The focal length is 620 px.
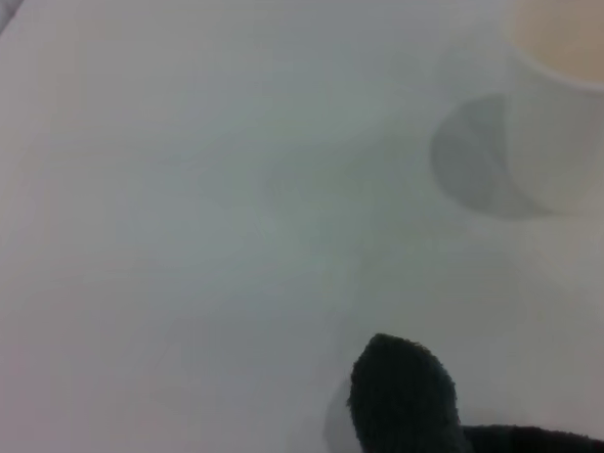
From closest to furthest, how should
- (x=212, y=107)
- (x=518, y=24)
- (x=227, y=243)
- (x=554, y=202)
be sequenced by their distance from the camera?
(x=518, y=24) → (x=554, y=202) → (x=227, y=243) → (x=212, y=107)

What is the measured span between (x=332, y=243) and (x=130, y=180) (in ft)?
0.359

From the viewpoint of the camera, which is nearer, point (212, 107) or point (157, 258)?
point (157, 258)

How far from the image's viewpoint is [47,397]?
0.250m

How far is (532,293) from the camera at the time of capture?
0.242 metres

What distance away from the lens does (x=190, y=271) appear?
0.273 meters

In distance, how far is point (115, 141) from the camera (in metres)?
0.326

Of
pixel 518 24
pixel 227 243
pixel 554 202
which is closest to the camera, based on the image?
pixel 518 24

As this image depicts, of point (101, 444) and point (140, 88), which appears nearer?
point (101, 444)

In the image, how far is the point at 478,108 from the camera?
30.0cm

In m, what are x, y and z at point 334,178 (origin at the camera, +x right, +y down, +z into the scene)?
(0.015, -0.022, 0.290)

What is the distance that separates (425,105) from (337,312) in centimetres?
11.9

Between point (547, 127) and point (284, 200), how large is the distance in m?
0.120

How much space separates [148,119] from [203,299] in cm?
11.8

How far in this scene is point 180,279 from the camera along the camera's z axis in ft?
0.890

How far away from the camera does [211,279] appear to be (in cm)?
26.9

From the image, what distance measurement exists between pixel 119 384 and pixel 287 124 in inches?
5.80

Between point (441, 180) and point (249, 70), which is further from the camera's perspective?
point (249, 70)

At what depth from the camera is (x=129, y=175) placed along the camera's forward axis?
31.1 cm

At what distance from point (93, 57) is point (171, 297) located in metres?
0.176

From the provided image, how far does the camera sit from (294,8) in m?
0.365

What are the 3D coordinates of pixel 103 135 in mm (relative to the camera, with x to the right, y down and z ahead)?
(-104, -48, 330)

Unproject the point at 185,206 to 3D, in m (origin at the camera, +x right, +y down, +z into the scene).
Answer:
(-0.055, -0.010, 0.295)
